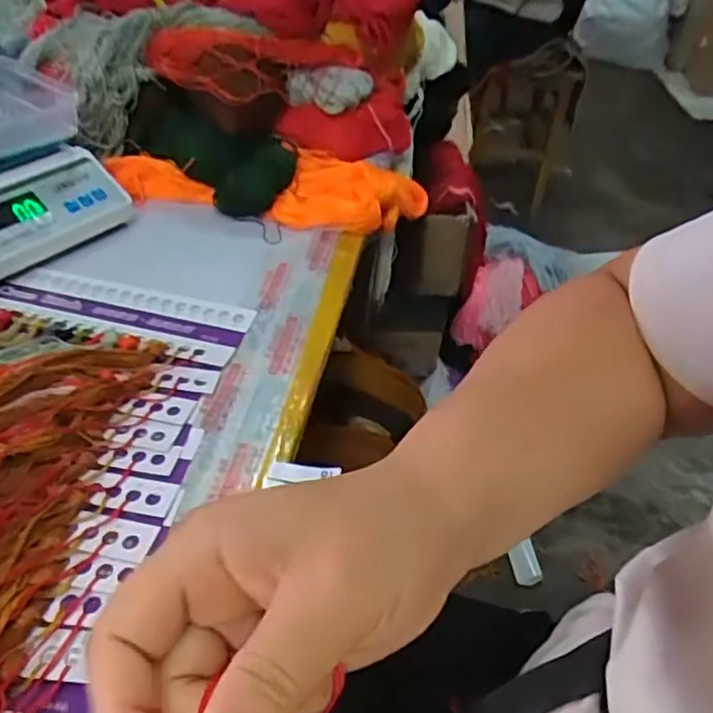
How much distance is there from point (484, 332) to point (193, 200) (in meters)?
0.86

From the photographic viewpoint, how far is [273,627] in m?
0.17

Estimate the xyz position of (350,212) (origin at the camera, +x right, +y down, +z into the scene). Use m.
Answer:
(-0.008, -0.146, 0.694)

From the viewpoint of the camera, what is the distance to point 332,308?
23.97 inches

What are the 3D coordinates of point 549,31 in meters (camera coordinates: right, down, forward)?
(0.472, -0.800, 1.747)

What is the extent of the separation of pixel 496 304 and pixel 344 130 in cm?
76.0

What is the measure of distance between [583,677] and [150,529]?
0.847ft

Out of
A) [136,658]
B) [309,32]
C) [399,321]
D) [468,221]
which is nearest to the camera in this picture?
[136,658]

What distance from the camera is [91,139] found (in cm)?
71.9

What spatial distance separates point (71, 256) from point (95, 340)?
0.13 metres

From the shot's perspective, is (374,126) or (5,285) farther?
(374,126)

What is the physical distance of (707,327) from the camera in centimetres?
32.0

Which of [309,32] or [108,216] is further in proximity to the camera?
[309,32]

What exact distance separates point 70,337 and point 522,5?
147.0 centimetres

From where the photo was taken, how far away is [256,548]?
18.9cm

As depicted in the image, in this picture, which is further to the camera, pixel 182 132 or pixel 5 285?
pixel 182 132

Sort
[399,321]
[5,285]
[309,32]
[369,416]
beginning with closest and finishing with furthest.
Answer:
[5,285] < [309,32] < [369,416] < [399,321]

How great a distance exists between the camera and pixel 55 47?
0.71 metres

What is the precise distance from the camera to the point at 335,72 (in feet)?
2.44

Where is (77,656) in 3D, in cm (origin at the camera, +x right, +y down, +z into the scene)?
(-14.9, 16.1, 34.0)

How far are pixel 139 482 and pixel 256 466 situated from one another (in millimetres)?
79

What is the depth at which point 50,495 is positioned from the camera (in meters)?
0.40

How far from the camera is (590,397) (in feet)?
1.01
